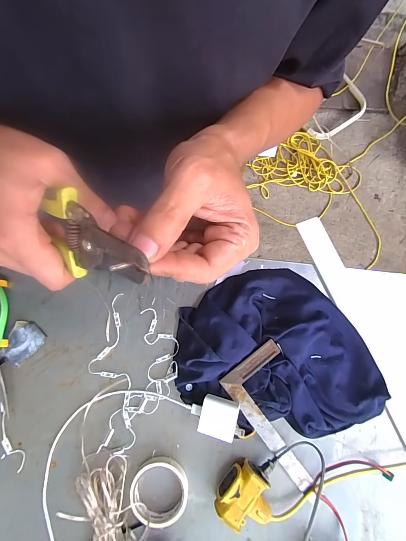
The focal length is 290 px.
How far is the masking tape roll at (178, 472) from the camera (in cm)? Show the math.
Opposite edges: (158, 456), (158, 528)
Real size ≈ 11.5 cm
Size in the image = 528 - 456 = 72 px
Depth = focal length * real size / size in the image = 290 * 11.5 / 72 = 46.3 cm
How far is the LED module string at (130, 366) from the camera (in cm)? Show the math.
Opposite edges: (125, 292), (110, 453)
Real size ≈ 27.8 cm
Size in the image = sqrt((125 - 110)^2 + (453 - 292)^2) = 162 px
Depth = focal length * real size / size in the image = 290 * 27.8 / 162 = 49.8 cm
